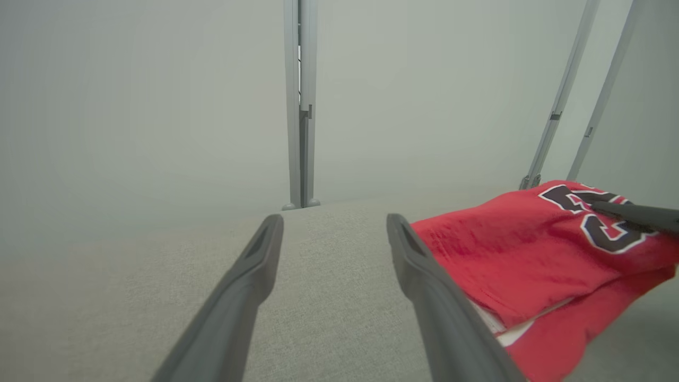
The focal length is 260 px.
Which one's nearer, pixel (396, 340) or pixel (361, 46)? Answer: Pixel (396, 340).
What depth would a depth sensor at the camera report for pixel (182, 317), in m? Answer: ~0.215 metres.
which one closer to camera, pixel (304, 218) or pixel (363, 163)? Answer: Pixel (304, 218).
